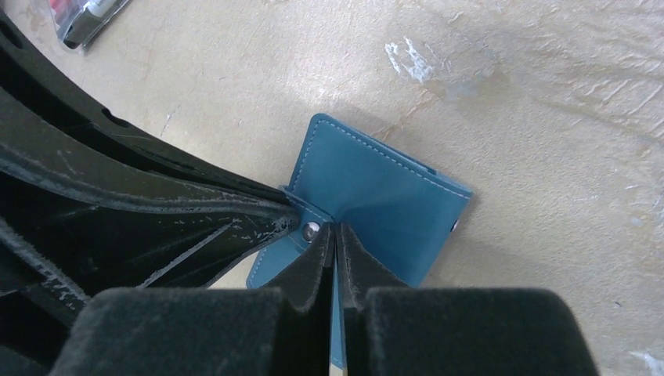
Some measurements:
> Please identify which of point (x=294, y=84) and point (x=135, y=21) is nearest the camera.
Point (x=294, y=84).
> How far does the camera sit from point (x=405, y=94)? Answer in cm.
About 15.0 cm.
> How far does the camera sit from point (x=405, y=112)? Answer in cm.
About 15.1 cm.
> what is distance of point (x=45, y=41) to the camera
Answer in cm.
About 28.5 cm.
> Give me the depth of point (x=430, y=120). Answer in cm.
About 14.7 cm.
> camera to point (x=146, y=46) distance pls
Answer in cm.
About 22.7 cm.
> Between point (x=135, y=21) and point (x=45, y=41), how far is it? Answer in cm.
About 12.5 cm.
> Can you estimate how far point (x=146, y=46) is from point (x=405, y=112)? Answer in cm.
About 18.7 cm.
